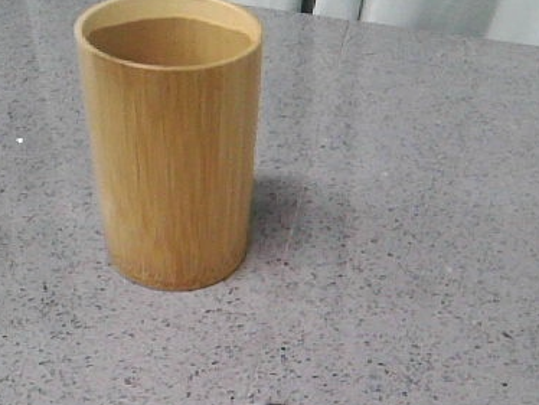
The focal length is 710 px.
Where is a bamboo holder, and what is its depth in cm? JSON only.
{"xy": [186, 105], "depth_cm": 29.8}
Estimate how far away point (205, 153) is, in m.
0.32
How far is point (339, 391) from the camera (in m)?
0.34
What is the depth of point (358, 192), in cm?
45.3
